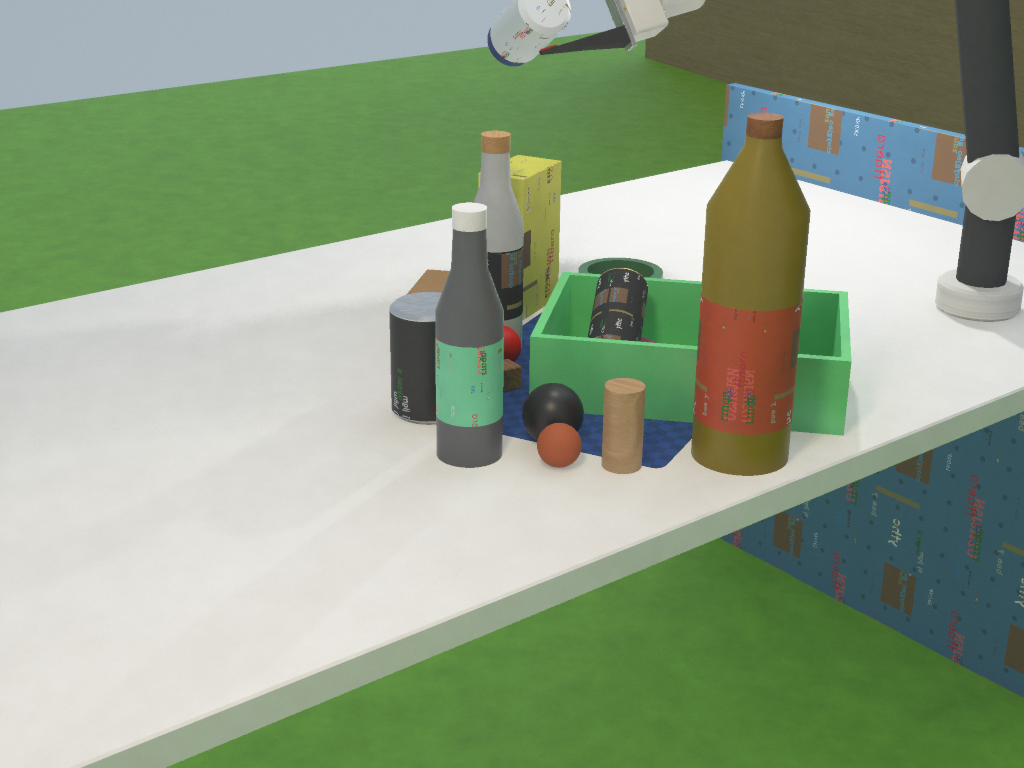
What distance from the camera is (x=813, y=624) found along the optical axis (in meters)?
2.340

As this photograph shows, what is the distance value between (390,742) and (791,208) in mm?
1096

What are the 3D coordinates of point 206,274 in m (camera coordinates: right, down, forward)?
(-0.371, -0.133, 1.827)

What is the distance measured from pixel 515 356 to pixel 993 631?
101.5 cm

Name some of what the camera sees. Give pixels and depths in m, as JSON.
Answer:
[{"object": "ball", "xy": [559, 445], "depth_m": 1.317}, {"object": "jar", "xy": [526, 29], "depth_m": 1.699}]

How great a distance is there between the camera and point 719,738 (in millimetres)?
2065

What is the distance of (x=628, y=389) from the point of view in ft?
4.289

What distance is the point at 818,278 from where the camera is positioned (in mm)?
1838

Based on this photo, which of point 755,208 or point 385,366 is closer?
point 755,208

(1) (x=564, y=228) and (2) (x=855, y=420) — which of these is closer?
(2) (x=855, y=420)

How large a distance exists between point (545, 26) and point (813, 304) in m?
0.441

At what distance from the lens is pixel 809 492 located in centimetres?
134.5

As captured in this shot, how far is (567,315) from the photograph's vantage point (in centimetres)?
161.3

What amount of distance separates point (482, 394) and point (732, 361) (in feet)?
0.716

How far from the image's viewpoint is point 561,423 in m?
1.334

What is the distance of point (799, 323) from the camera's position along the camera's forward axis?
130.2 cm

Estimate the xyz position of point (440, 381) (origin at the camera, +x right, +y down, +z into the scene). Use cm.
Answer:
(-6.3, -0.2, 132.1)

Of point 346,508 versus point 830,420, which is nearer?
point 346,508
